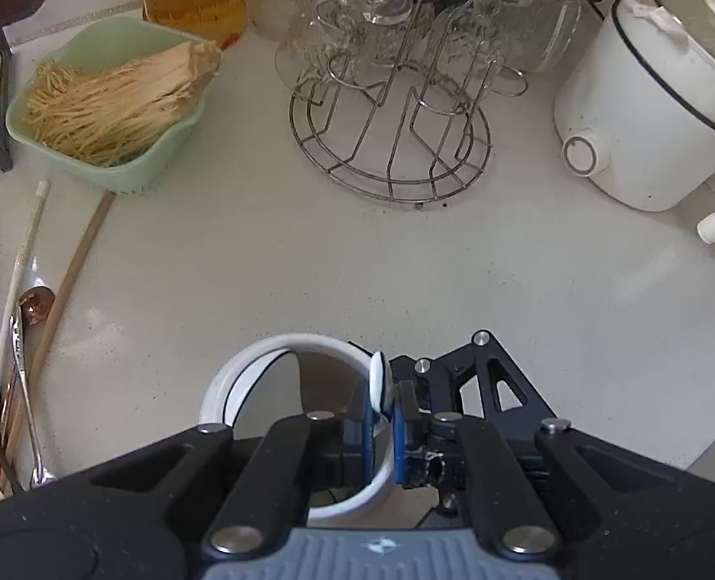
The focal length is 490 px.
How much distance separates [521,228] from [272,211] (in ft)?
0.652

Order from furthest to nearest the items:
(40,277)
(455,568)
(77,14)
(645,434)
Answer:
(77,14) → (645,434) → (40,277) → (455,568)

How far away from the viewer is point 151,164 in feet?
0.974

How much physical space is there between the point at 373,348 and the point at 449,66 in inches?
9.56

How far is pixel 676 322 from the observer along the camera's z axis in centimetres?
38.1

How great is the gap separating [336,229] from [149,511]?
0.995 feet

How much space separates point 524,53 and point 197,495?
0.412m

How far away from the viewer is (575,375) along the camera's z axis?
1.129 feet

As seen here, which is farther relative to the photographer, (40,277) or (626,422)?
(626,422)

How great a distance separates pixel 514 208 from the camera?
1.295 feet

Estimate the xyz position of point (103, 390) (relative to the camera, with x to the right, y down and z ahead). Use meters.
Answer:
(-0.162, 0.065, 0.282)

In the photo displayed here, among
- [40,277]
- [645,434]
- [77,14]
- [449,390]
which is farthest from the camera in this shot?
[77,14]

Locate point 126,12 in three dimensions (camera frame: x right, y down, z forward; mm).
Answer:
(-247, -288, 420)

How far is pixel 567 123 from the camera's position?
0.414m

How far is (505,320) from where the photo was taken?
0.352m

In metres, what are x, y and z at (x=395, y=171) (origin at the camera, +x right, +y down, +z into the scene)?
(0.029, -0.094, 0.386)

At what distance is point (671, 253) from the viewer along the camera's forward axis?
0.412 m

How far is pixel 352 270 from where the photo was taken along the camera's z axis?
0.346 m

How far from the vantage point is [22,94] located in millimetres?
284

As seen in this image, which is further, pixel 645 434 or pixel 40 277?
pixel 645 434

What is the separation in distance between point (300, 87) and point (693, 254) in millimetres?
415

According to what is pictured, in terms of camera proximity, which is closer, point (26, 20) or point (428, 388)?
point (428, 388)

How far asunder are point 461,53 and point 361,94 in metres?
0.095
